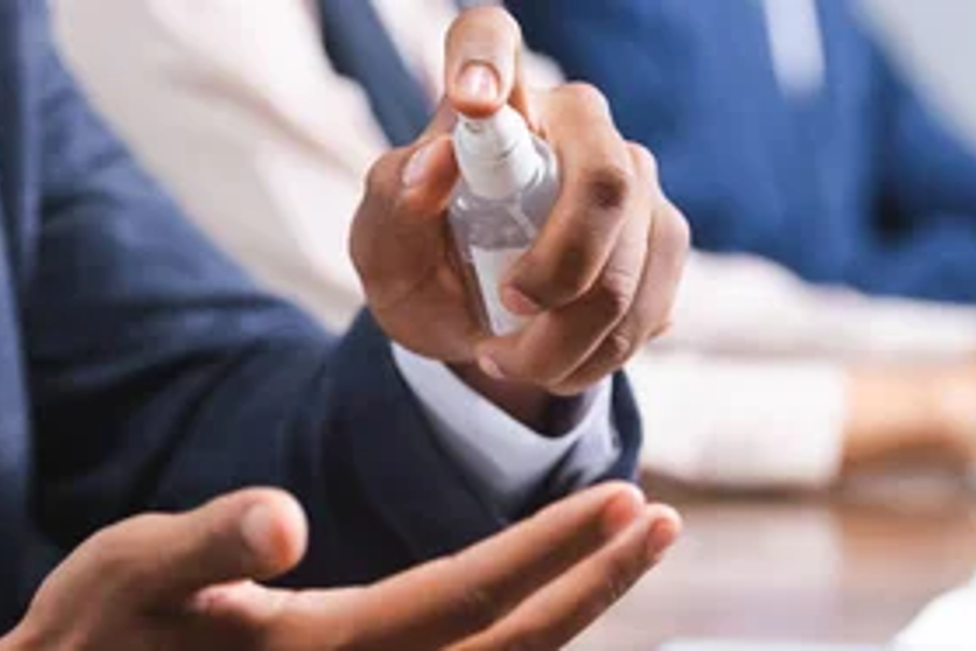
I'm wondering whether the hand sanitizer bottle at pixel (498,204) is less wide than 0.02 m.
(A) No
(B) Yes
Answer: A
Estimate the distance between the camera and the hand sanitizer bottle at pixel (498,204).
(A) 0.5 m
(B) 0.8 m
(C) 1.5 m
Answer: C
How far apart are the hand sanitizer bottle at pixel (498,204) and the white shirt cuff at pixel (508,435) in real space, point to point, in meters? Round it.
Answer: 0.2 m
